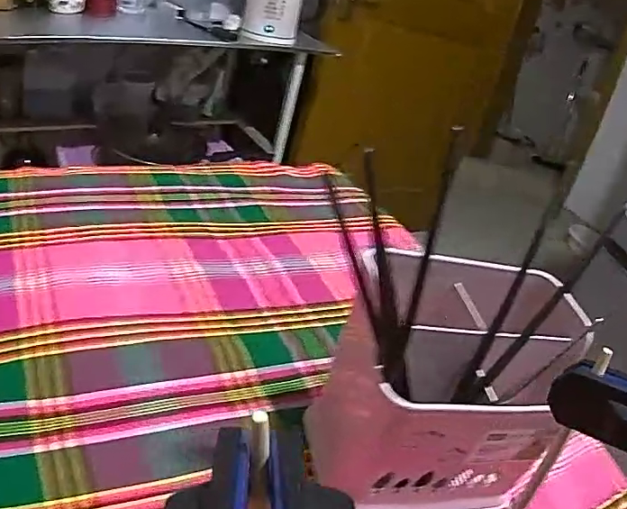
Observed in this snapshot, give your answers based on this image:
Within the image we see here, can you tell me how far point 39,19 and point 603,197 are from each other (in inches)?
110.53

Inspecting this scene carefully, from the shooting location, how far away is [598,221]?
9.286 ft

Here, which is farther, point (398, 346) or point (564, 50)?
point (564, 50)

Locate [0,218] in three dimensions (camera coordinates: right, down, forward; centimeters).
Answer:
(-30.4, -4.0, 48.2)

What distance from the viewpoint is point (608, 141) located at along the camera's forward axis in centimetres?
271.3

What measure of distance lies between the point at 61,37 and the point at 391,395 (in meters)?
1.115

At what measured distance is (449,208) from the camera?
2603 millimetres

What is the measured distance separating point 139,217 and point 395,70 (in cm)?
140.0

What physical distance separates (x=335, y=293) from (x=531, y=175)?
3.463m

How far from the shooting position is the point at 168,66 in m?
1.530

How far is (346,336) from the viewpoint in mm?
336

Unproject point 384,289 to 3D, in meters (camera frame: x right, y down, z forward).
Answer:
(0.033, 0.016, 0.260)

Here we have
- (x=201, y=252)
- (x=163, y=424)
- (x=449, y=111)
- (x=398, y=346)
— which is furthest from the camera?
(x=449, y=111)

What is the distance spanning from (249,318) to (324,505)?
1.221ft

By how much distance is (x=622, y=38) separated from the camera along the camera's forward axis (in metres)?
2.508

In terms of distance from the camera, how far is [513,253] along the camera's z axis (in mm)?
2418

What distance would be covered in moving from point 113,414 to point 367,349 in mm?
173

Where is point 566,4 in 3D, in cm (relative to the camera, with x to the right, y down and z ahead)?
(174.6, -171.1, 323.6)

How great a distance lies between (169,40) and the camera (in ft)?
3.909

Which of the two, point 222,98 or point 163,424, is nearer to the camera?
point 163,424

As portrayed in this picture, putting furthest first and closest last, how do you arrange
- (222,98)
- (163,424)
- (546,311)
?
1. (222,98)
2. (163,424)
3. (546,311)

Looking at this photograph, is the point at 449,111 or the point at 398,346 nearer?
the point at 398,346

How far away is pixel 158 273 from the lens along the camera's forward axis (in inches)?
18.46
